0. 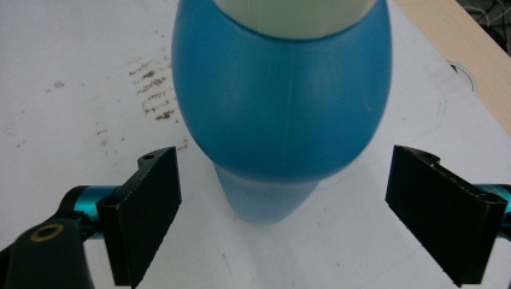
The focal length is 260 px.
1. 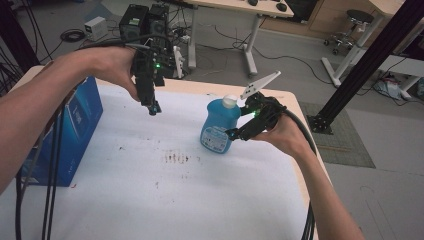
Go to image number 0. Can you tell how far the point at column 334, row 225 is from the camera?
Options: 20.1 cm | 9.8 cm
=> 20.1 cm
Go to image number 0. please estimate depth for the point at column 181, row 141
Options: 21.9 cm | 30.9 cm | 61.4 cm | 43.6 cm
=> 21.9 cm
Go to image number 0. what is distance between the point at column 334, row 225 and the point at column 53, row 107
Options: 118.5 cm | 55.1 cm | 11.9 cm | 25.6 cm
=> 25.6 cm
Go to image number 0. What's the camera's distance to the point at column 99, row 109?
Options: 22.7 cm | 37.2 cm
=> 22.7 cm
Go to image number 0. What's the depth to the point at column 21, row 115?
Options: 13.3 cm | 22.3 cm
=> 22.3 cm
